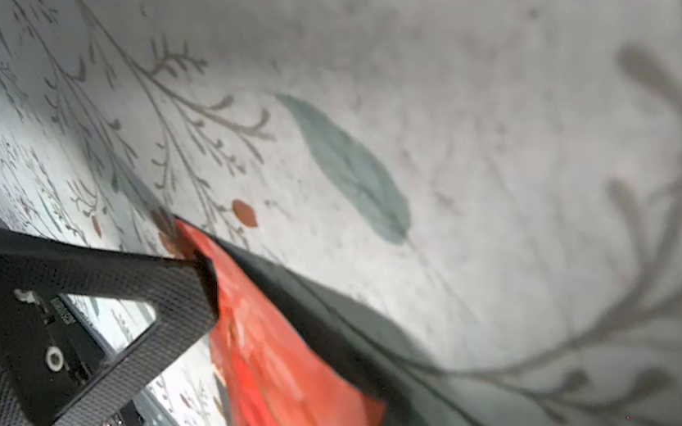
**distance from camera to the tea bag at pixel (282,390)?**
0.104 metres

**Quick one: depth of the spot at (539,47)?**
0.046 metres

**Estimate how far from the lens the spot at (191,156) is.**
0.111 metres

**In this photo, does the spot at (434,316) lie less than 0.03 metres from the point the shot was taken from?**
no

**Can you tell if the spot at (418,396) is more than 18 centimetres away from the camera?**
no

